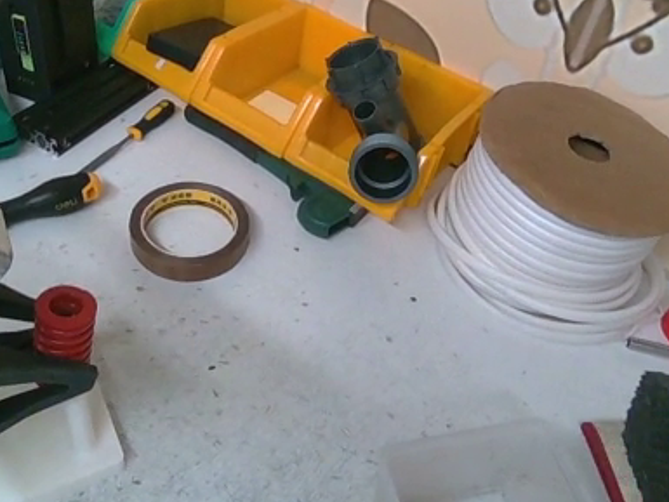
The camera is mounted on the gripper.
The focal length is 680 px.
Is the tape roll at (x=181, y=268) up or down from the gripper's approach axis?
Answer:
down
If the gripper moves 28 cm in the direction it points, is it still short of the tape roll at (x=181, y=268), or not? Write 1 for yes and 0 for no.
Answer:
1
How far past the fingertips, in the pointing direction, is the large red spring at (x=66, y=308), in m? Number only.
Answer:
0.229
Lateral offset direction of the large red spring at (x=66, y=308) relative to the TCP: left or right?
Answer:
left
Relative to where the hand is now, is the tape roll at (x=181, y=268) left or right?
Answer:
left
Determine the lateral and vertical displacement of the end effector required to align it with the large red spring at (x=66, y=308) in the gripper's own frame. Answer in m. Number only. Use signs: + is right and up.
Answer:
(-0.127, -0.158)
